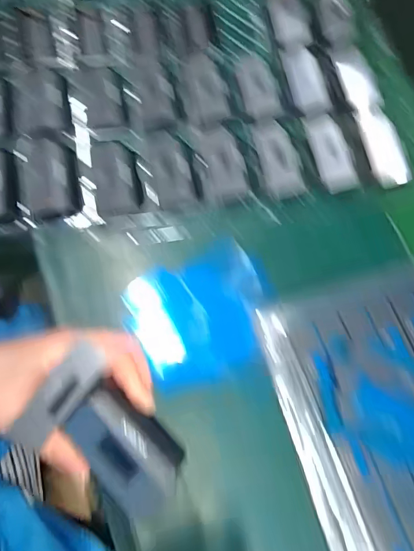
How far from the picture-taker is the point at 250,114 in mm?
415

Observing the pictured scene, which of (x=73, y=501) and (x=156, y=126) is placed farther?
(x=73, y=501)

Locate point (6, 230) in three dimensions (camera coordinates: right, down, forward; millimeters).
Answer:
(-181, -41, 334)

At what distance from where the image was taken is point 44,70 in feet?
1.245

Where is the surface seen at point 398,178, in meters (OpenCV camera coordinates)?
(0.200, -0.105, 0.434)

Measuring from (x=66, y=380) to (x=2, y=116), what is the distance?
27.2 cm

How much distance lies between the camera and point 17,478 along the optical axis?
405 millimetres

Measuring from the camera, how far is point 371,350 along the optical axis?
37.4cm

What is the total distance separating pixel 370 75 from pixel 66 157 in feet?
1.144

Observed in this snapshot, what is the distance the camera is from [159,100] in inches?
15.50

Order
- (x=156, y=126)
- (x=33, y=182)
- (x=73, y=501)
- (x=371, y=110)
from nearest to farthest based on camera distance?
(x=33, y=182) → (x=156, y=126) → (x=371, y=110) → (x=73, y=501)

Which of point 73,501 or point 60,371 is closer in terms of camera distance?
point 60,371

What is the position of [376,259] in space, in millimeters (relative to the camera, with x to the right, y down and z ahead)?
(167, -19, 417)

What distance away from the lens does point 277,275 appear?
390 millimetres

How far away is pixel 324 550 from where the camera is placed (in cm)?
37.4

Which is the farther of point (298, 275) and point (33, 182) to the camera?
point (298, 275)

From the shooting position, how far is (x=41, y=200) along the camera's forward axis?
340 millimetres

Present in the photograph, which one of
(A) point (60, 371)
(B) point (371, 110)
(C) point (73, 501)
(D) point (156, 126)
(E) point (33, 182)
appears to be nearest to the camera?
(A) point (60, 371)

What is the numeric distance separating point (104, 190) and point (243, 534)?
34.1cm

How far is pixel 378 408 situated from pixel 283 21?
0.415 meters

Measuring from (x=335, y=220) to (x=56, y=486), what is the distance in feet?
1.594

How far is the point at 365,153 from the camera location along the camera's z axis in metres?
0.435

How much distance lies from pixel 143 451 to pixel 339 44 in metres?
0.468
